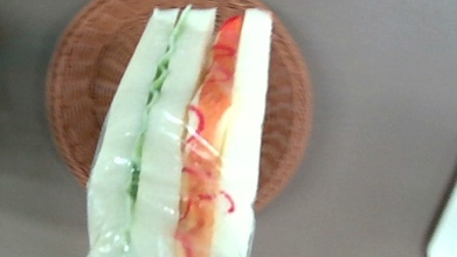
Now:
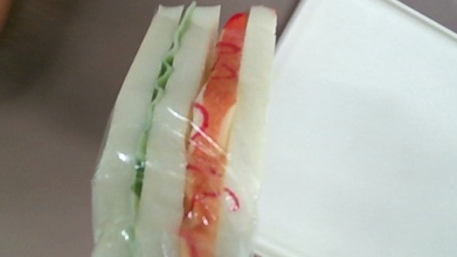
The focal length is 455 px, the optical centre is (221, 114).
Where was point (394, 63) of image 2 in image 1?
out of view
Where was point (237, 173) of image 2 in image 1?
moved
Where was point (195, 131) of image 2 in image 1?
moved
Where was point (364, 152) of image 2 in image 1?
out of view
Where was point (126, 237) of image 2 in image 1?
moved
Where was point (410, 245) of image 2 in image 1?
out of view
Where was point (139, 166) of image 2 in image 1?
moved
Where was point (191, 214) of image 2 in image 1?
moved
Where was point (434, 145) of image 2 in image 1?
out of view
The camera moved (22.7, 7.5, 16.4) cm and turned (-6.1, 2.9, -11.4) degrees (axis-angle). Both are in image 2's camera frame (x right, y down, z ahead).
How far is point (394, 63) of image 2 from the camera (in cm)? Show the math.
Same point in image 1: out of view, so can't triangulate
Depth: about 37.7 cm
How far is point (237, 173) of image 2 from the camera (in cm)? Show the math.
Same point in image 1: it moved, so can't triangulate
Depth: about 14.1 cm
